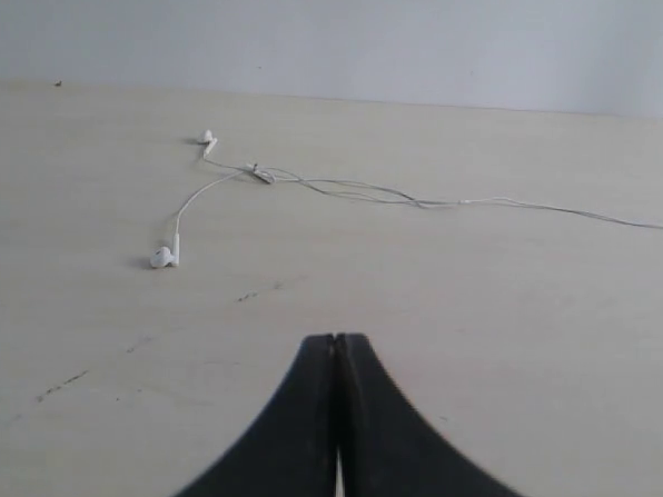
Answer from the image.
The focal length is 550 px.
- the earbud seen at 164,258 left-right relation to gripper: Left
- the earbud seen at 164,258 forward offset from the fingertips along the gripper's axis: 10.6 inches
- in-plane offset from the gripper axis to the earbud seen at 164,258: 4.8 inches to the left, 3.5 inches down
